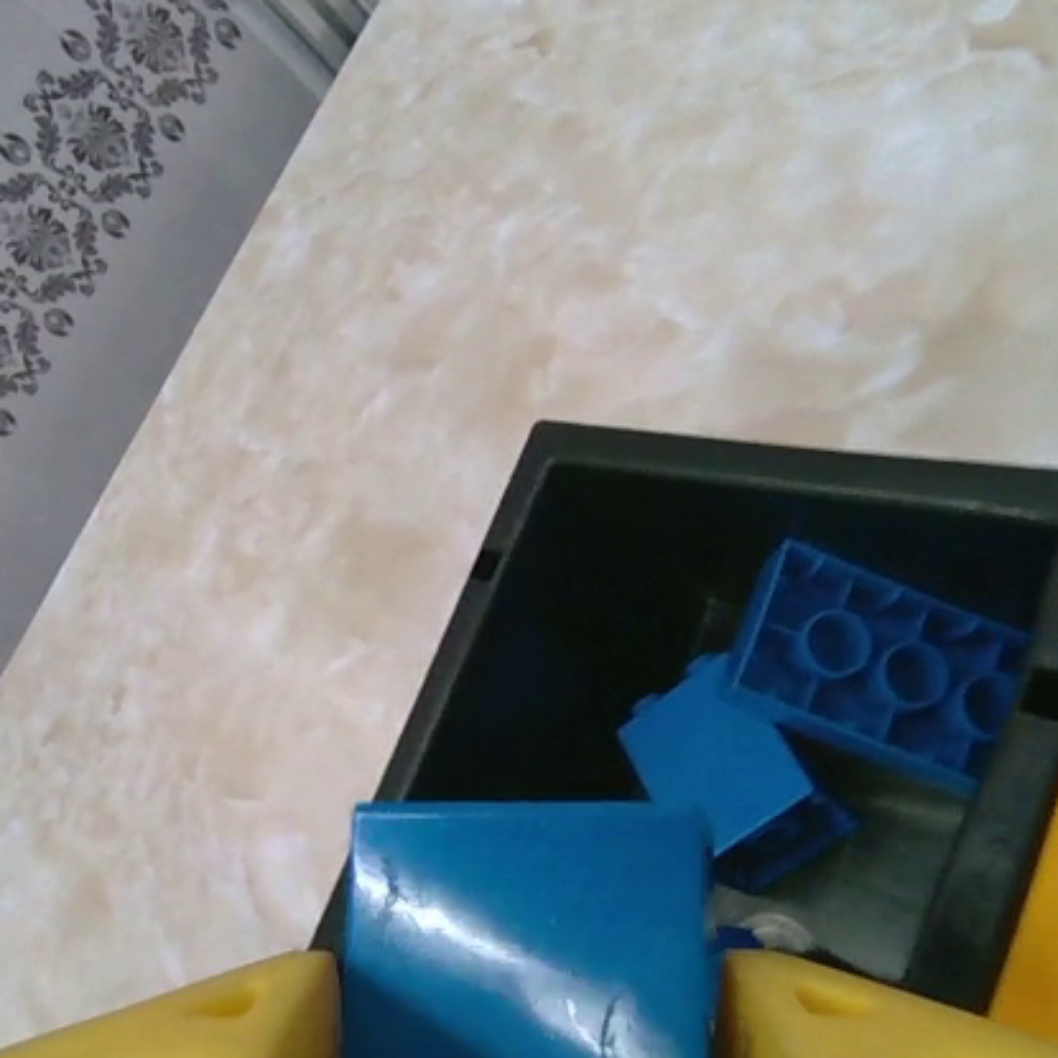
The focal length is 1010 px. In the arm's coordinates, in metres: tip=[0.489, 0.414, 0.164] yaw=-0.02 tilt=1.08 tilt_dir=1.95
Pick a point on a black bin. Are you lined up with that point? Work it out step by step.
Black bin: pixel (460, 638)
Where the gripper would land if lowered straight down: (527, 1001)
Offset right in the picture ≈ -0.061 m
Offset up in the picture ≈ 0.085 m
Picture right, in the arm's axes = (cos(yaw), sin(yaw)) = (cos(-0.02), sin(-0.02)) = (1.000, -0.020)
Picture up, in the arm's axes = (-sin(yaw), cos(yaw)) = (0.020, 1.000)
Move = offset right * picture right + offset up * picture up = -0.061 * (1.000, -0.020) + 0.085 * (0.020, 1.000) = (-0.059, 0.086) m
Target = tip + move = (0.489, 0.414) + (-0.059, 0.086) = (0.430, 0.500) m
Distance to move = sqrt((-0.059)^2 + 0.086^2) = 0.104 m
Lined up (within 0.02 m)? 0.104 >= 0.02, so no
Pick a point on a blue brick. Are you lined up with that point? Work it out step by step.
Blue brick: pixel (516, 957)
Where the gripper would land if lowered straight down: (527, 1001)
Offset right in the picture ≈ 0.004 m
Offset up in the picture ≈ 0.003 m
Picture right, in the arm's axes = (cos(yaw), sin(yaw)) = (cos(-0.02), sin(-0.02)) = (1.000, -0.020)
Picture up, in the arm's axes = (-sin(yaw), cos(yaw)) = (0.020, 1.000)
Move = offset right * picture right + offset up * picture up = 0.004 * (1.000, -0.020) + 0.003 * (0.020, 1.000) = (0.004, 0.003) m
Target = tip + move = (0.489, 0.414) + (0.004, 0.003) = (0.493, 0.417) m
Distance to move = sqrt(0.004^2 + 0.003^2) = 0.005 m
Lined up (within 0.02 m)? 0.005 < 0.02, so yes
